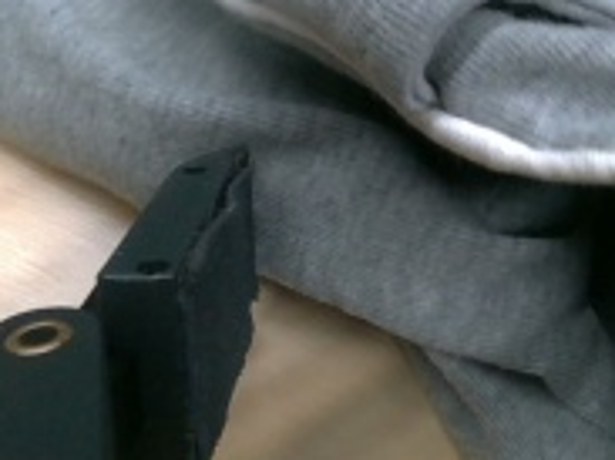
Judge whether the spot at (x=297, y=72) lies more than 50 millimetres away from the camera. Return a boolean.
true
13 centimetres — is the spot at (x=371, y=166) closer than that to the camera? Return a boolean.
true
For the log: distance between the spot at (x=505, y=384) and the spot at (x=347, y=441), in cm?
2.8
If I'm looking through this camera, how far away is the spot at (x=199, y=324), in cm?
7.5
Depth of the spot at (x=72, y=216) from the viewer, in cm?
11.5
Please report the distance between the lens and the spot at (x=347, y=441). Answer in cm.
11.2
